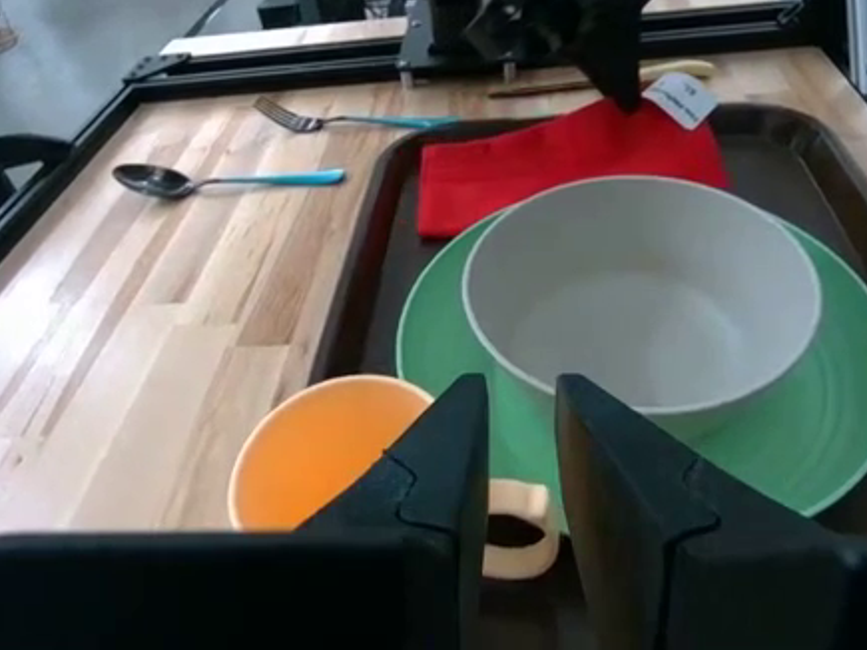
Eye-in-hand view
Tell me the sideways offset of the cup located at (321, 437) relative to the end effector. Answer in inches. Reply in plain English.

Centering the tool tip on the cup located at (321, 437) calls for a sideways translation of 2.8in left.

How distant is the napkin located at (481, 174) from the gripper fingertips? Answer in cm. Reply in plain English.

The napkin located at (481, 174) sits 42.6cm from the gripper's fingertips.

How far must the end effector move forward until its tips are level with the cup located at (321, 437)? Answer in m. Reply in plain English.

Only counting the approach direction, the cup located at (321, 437) is forward of the fingertip plane by 0.133m.

